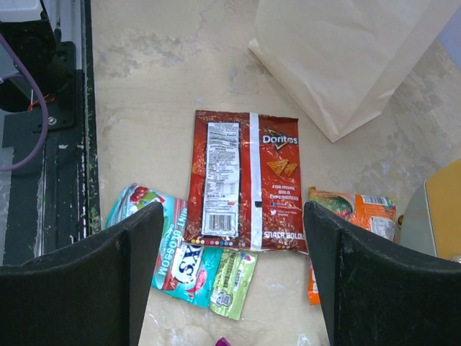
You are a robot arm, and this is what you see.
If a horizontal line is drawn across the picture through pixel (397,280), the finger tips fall above it.
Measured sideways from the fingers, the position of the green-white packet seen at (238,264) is 0.5 centimeters right.
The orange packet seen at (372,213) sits 32.1 centimeters from the gripper's fingertips.
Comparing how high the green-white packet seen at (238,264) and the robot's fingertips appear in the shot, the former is lower.
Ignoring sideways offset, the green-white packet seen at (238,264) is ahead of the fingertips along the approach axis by 6.9 centimeters.
